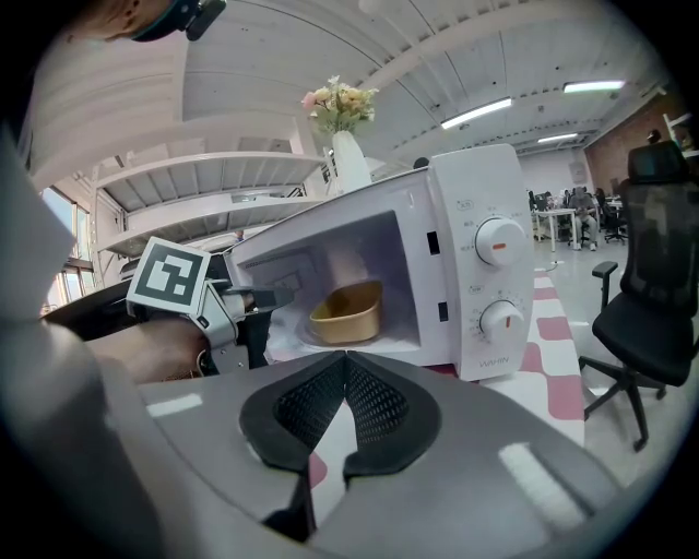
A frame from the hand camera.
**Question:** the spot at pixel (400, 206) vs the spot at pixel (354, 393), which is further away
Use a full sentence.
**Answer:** Between the spot at pixel (354, 393) and the spot at pixel (400, 206), the one that lies farther from the camera is the spot at pixel (400, 206).

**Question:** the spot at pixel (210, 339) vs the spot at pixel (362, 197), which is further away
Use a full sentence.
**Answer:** Between the spot at pixel (362, 197) and the spot at pixel (210, 339), the one that lies farther from the camera is the spot at pixel (362, 197).

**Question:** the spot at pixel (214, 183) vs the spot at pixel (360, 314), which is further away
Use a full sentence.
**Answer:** Between the spot at pixel (360, 314) and the spot at pixel (214, 183), the one that lies farther from the camera is the spot at pixel (214, 183).

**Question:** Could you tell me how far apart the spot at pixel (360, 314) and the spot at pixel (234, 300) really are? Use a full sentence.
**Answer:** The spot at pixel (360, 314) and the spot at pixel (234, 300) are 6.2 in apart.

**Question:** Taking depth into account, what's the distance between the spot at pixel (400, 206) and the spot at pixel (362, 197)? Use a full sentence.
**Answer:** Between the spot at pixel (400, 206) and the spot at pixel (362, 197), the distance is 1.6 in.

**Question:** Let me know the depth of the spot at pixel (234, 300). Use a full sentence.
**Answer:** Measured from the camera, the spot at pixel (234, 300) is 6.0 in away.

